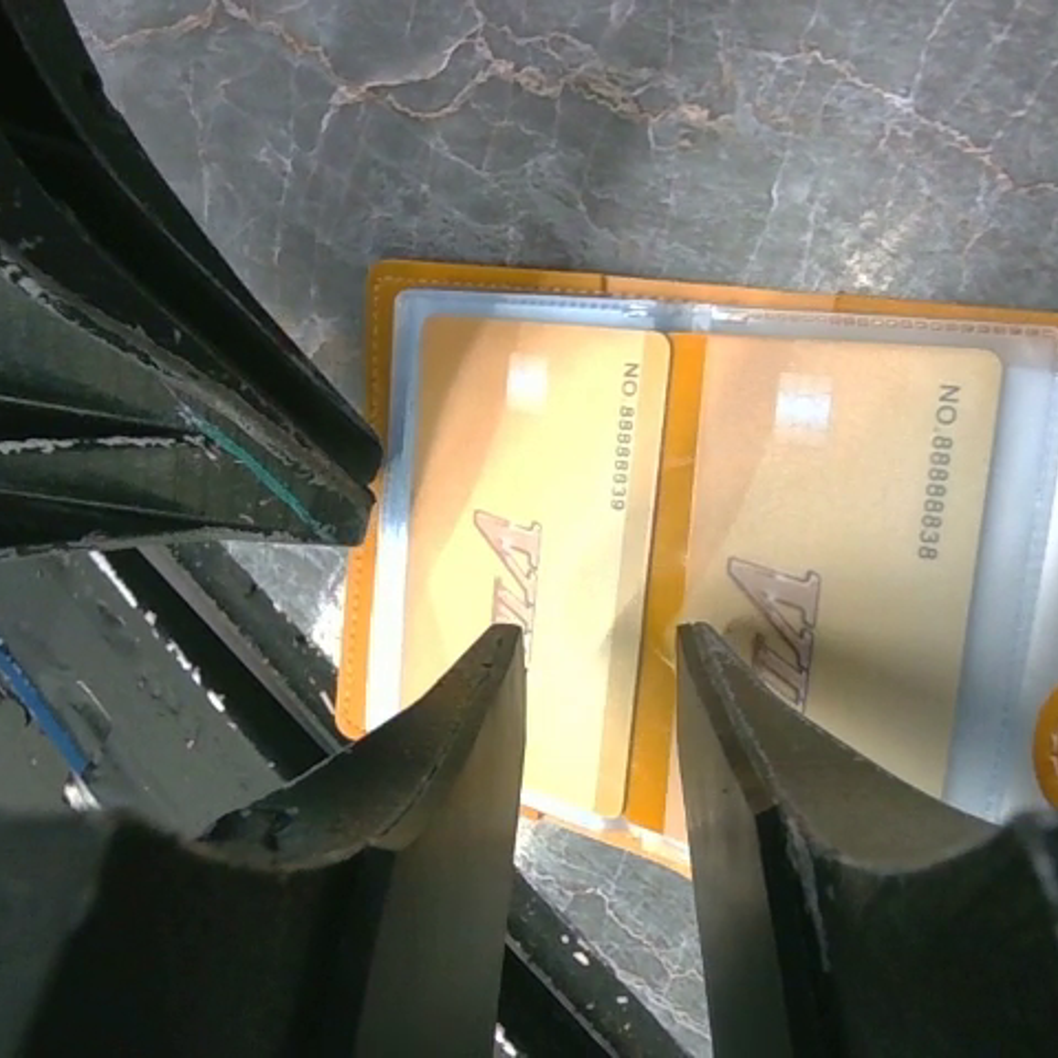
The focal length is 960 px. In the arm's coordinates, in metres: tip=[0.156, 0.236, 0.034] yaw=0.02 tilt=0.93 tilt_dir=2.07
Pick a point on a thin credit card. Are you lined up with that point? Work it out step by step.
Thin credit card: at (538, 391)
Spot straight below the gripper: (641, 628)
Gap right in the image ≈ -0.021 m
Gap up in the image ≈ 0.039 m
Image right, in the arm's axes = (cos(yaw), sin(yaw)) = (cos(0.02), sin(0.02)) = (1.000, 0.020)
Image up, in the arm's axes = (-sin(yaw), cos(yaw)) = (-0.020, 1.000)
Move = gap right × image right + gap up × image up = -0.021 × (1.000, 0.020) + 0.039 × (-0.020, 1.000) = (-0.022, 0.039) m
Goal = tip + move = (0.156, 0.236) + (-0.022, 0.039) = (0.134, 0.275) m
Length of the move = √((-0.022)² + 0.039²) = 0.045 m
Lined up (within 0.02 m)? 0.045 ≥ 0.02, so no
